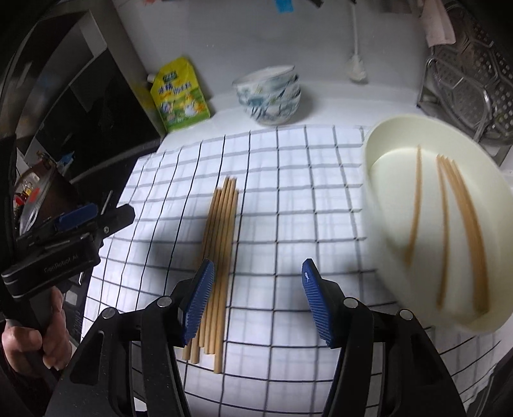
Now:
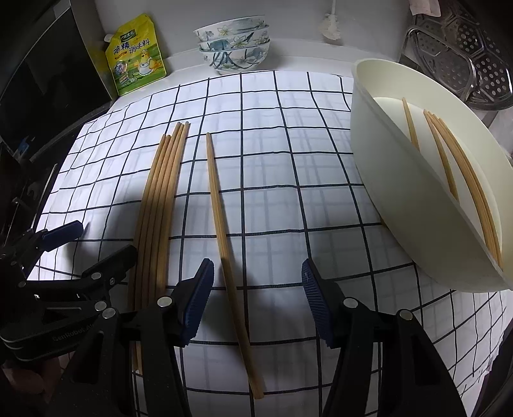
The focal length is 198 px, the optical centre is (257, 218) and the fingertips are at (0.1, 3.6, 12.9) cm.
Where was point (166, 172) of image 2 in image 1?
[220, 223]
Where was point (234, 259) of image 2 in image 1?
[267, 291]
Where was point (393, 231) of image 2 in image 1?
[386, 277]
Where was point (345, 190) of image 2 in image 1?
[352, 244]
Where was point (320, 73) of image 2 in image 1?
[345, 127]
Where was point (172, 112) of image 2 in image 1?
[221, 164]
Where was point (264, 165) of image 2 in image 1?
[293, 223]
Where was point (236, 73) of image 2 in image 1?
[273, 127]
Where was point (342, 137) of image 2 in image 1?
[358, 194]
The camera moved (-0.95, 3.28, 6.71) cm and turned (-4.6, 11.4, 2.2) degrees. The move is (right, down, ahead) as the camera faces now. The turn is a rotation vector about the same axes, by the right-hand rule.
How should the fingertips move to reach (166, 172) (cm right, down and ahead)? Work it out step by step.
Same point in image 1: (220, 223)
Lens distortion: too large to triangulate
Depth ≈ 17.2 cm
Right of the camera ≈ -8.7 cm
Down from the camera ≈ -4.4 cm
Offset = (right, down, depth) − fingertips = (-8.7, -4.4, 17.2) − (0.1, 3.6, 12.9) = (-8.8, -8.0, 4.3) cm
Between the fingers? no
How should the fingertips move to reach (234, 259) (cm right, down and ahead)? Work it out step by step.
Same point in image 1: (267, 291)
Lens distortion: too large to triangulate
Depth ≈ 13.6 cm
Right of the camera = (x − centre x) × depth / focal length = (234 − 257) × 13.6 / 198 = -1.6 cm
Down from the camera = (y − centre y) × depth / focal length = (259 − 218) × 13.6 / 198 = 2.8 cm
Offset = (right, down, depth) − fingertips = (-1.6, 2.8, 13.6) − (0.1, 3.6, 12.9) = (-1.7, -0.8, 0.7) cm
Between the fingers? maybe
